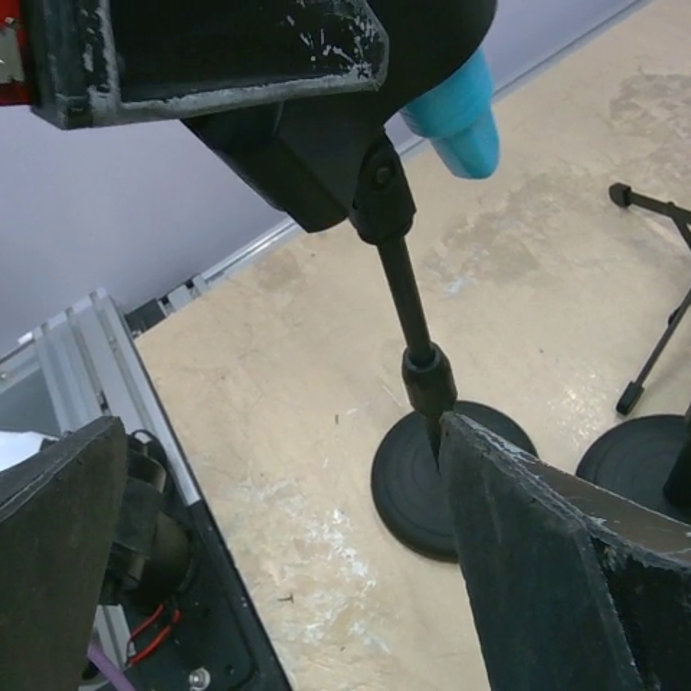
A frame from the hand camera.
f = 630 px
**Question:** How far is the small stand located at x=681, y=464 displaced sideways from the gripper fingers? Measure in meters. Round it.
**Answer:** 0.21 m to the right.

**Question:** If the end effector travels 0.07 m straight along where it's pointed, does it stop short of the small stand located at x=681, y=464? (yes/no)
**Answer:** yes

